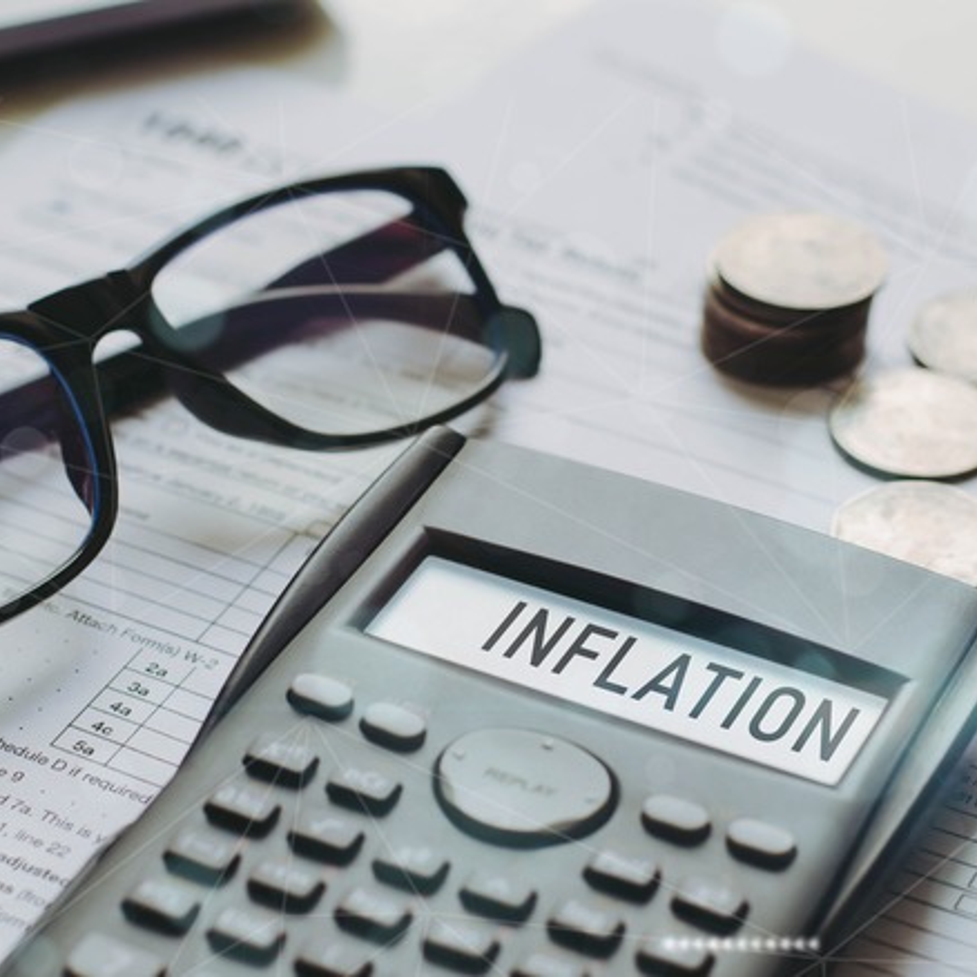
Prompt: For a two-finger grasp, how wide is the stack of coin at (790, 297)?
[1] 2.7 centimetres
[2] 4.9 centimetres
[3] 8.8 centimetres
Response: [1] 2.7 centimetres

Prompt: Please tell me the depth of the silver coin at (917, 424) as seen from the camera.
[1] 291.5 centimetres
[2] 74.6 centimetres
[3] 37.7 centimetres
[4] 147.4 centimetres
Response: [3] 37.7 centimetres

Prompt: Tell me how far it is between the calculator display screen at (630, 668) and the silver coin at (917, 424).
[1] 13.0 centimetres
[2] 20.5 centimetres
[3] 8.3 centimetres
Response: [3] 8.3 centimetres

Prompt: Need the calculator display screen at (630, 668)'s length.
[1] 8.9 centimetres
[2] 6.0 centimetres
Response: [2] 6.0 centimetres

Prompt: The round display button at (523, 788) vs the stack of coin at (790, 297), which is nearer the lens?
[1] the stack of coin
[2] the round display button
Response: [2] the round display button

